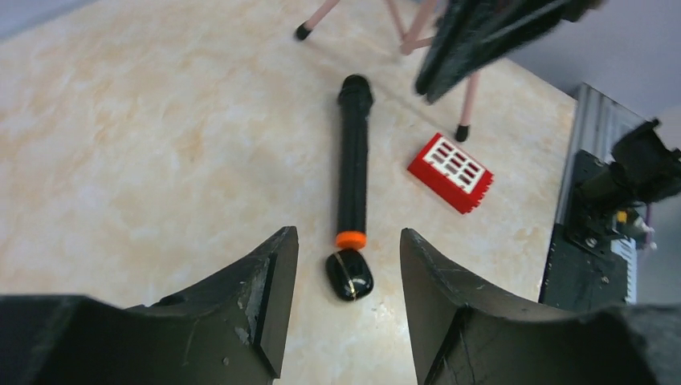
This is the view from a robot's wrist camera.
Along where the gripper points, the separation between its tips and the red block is 0.222 metres.
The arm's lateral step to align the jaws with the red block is 0.139 metres right.
